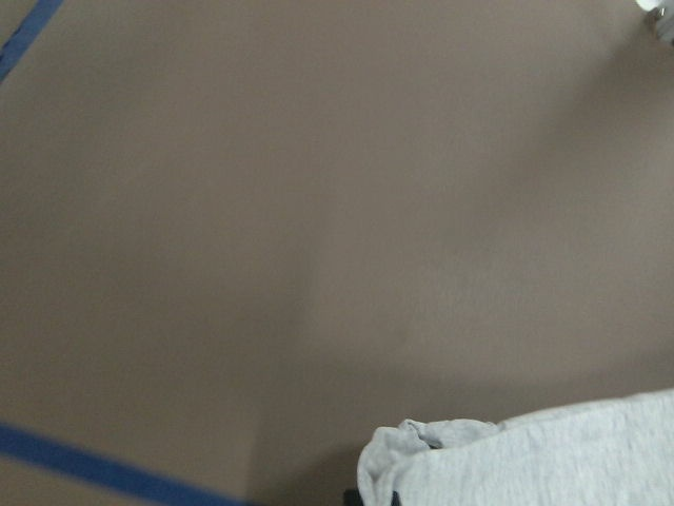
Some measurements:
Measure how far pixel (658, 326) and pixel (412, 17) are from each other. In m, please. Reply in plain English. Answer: 0.241m
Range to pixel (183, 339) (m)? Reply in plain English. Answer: I'd say 0.203m.
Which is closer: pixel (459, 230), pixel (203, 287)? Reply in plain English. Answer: I'd say pixel (203, 287).
